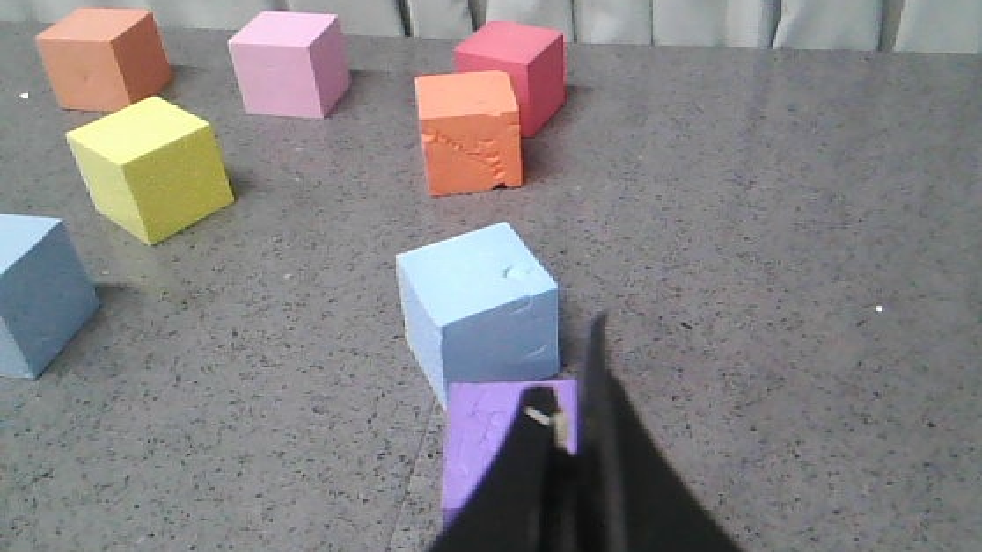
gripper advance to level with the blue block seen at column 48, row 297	0.31 meters
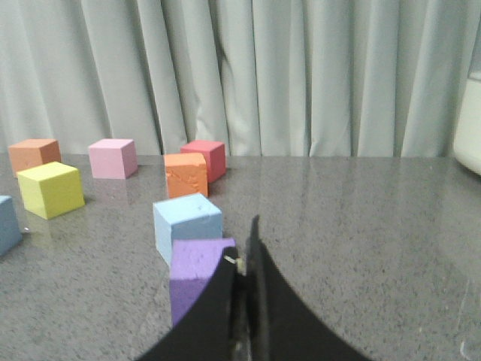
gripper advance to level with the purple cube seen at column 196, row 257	0.18 meters
